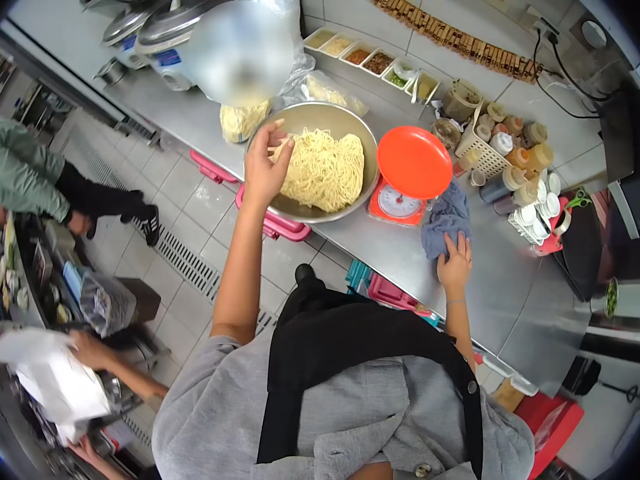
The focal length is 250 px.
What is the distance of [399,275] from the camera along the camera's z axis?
59.6 cm

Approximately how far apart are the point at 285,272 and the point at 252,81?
40.00 inches

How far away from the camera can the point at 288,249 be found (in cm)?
141.8

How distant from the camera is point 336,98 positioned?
546 millimetres

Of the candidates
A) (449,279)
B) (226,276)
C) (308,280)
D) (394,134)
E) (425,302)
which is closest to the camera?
(226,276)

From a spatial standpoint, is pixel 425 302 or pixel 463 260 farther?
pixel 425 302

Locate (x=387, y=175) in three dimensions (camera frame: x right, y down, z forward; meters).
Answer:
(0.134, -0.126, 0.462)

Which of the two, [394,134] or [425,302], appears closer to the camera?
[394,134]

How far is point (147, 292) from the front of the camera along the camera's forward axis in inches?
53.27

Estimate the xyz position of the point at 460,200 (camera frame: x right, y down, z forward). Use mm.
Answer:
(387, -108, 591)

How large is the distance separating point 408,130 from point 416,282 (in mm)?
364

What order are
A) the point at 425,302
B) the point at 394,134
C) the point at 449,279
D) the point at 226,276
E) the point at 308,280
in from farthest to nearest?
1. the point at 308,280
2. the point at 425,302
3. the point at 449,279
4. the point at 394,134
5. the point at 226,276

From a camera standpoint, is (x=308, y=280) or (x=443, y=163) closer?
(x=443, y=163)

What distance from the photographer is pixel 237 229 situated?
36.7 cm

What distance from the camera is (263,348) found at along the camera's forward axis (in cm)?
23.5

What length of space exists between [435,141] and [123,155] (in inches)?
90.50

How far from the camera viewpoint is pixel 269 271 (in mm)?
1411

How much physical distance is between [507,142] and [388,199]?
368 mm

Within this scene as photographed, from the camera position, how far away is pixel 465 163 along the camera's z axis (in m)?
0.545

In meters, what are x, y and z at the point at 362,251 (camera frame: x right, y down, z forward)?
(0.109, 0.028, 0.623)

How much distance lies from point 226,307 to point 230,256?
0.260 feet

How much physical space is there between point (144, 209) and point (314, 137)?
143.3cm

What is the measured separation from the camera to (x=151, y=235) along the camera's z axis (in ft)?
4.578
